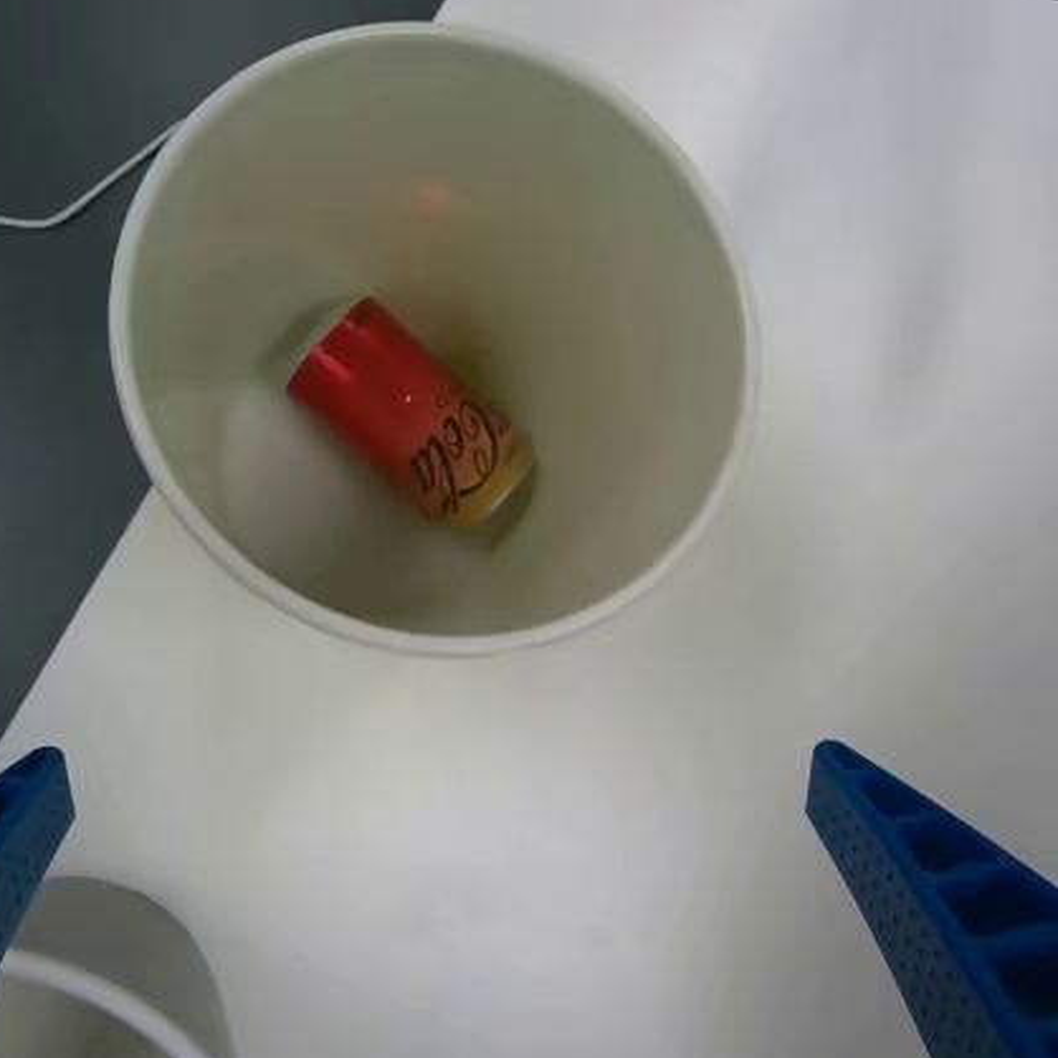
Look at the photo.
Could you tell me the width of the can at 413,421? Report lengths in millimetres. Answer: 62 millimetres
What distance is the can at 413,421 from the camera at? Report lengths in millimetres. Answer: 468 millimetres
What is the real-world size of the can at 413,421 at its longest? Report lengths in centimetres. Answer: 11.8 centimetres
